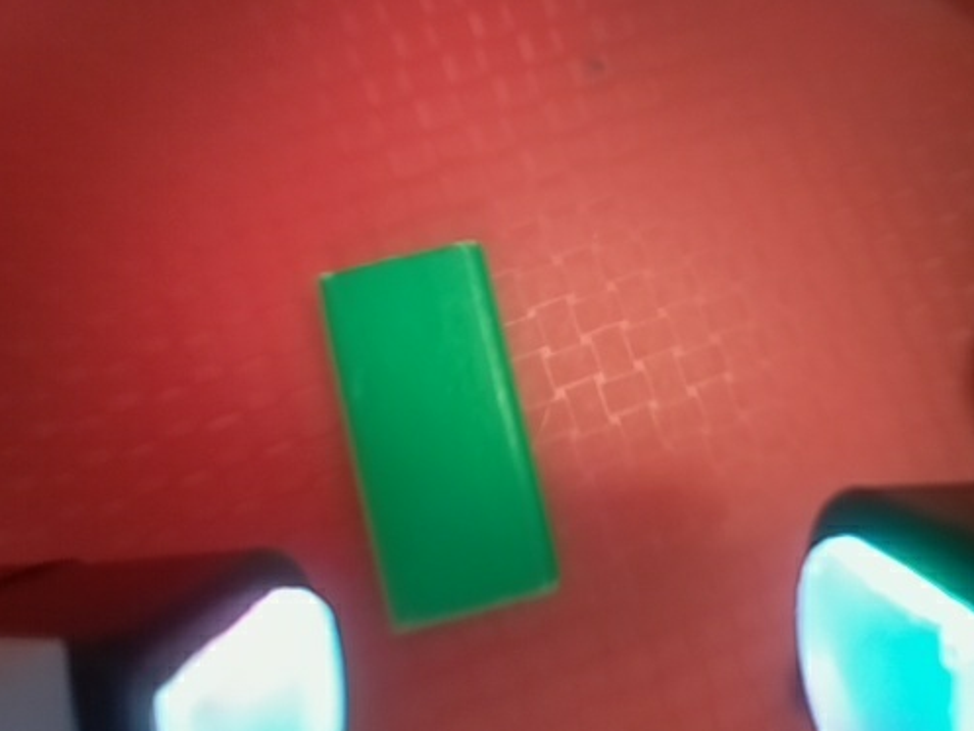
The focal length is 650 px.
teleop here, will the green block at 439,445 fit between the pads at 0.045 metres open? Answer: yes
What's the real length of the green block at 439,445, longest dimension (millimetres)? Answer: I'd say 60 millimetres.
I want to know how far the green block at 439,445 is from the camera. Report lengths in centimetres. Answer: Roughly 10.7 centimetres from the viewpoint.
